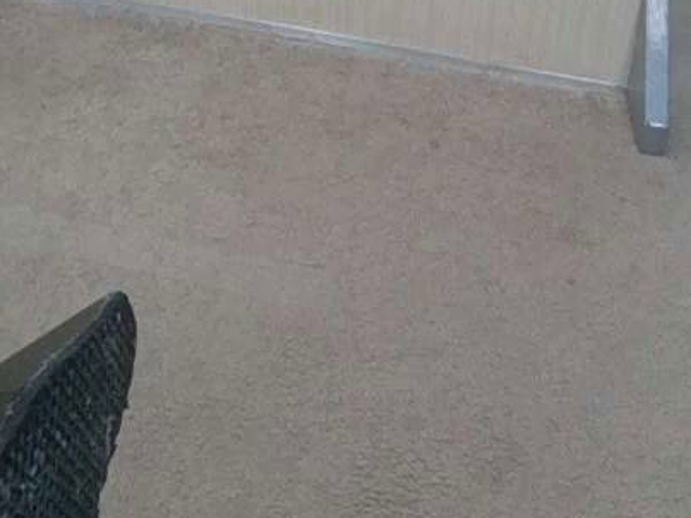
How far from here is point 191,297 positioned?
0.701 meters

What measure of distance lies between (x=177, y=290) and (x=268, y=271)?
7.9cm

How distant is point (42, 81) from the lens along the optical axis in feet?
3.135

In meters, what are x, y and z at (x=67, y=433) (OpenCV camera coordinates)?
(-0.034, 0.016, 0.106)

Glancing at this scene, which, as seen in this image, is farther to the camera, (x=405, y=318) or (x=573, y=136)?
(x=573, y=136)

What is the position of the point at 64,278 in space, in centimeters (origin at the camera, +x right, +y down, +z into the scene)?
(-23.1, 1.3, 70.8)

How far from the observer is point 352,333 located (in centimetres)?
68.3

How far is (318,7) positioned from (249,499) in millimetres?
665

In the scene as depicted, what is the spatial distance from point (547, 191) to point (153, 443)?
477 millimetres

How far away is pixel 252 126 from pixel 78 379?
0.824 metres

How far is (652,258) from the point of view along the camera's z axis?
2.619 feet

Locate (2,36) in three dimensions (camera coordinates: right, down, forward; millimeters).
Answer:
(-402, -195, 1022)

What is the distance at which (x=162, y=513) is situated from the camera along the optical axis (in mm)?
540

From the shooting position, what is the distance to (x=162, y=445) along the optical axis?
0.582 m

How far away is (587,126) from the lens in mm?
990

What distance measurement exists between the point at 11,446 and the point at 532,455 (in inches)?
21.35

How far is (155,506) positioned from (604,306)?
0.413m

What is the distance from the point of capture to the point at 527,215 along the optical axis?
0.838 metres

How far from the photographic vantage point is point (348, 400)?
62.6cm

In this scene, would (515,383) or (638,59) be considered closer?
(515,383)
